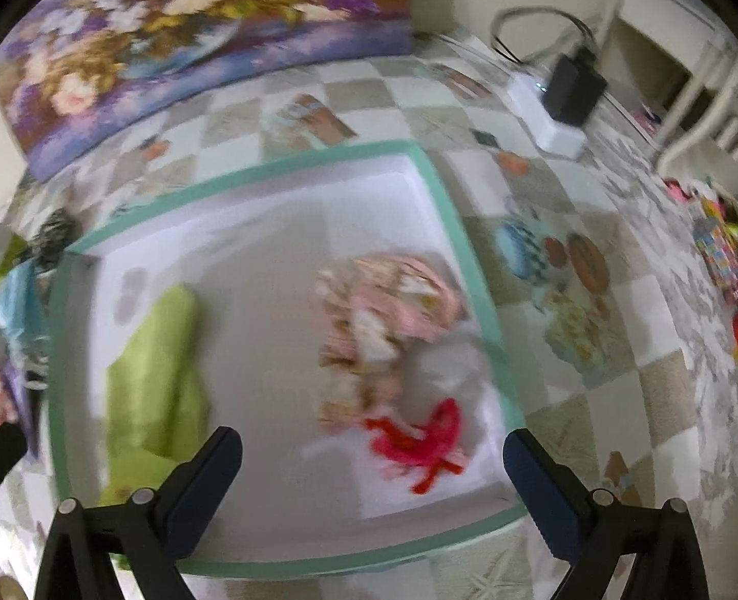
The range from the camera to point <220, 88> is 11.3 inches.
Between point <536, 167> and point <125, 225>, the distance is 13.4 inches.
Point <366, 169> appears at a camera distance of 8.2 inches.
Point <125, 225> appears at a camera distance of 7.2 inches.
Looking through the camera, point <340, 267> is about 6.5 inches away.
